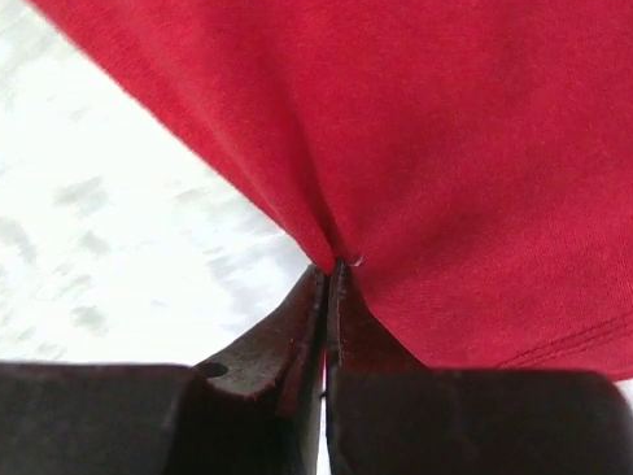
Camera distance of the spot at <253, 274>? 15.5 centimetres
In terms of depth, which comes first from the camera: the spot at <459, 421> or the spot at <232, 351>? The spot at <459, 421>
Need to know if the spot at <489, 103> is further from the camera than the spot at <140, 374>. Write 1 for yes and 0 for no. 1
